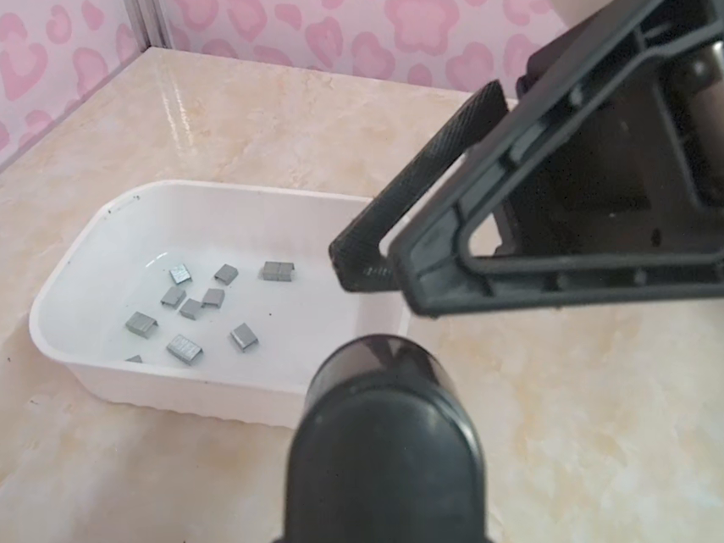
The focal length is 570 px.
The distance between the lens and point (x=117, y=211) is 43.9 cm.
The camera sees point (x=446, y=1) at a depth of 64.7 cm.
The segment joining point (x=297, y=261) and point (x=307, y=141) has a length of 17.1 cm.
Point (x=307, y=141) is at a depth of 59.3 cm.
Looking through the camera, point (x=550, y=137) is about 11.1 cm away.
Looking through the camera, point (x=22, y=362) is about 42.8 cm away.
